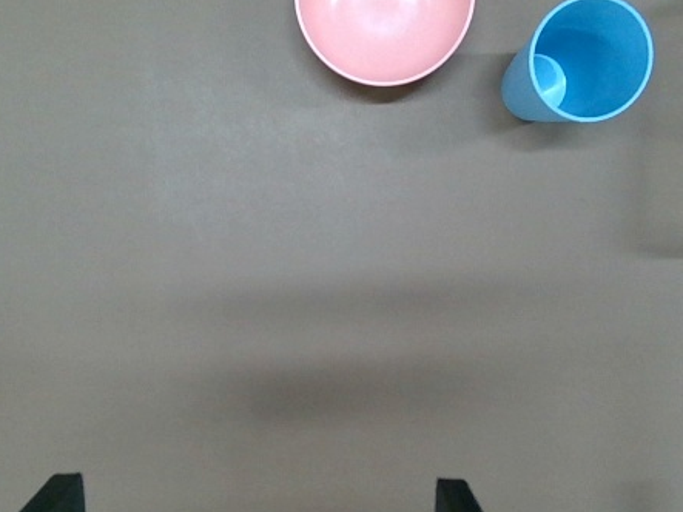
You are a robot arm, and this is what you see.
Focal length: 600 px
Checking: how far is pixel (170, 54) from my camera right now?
about 50.0 centimetres
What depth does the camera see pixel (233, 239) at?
about 51.8 centimetres
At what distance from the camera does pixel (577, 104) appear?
about 49.1 centimetres
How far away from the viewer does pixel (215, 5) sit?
about 49.8 centimetres
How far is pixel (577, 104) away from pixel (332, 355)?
about 29.1 centimetres
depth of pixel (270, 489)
about 54.2 centimetres
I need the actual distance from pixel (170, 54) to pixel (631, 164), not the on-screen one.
about 40.5 centimetres
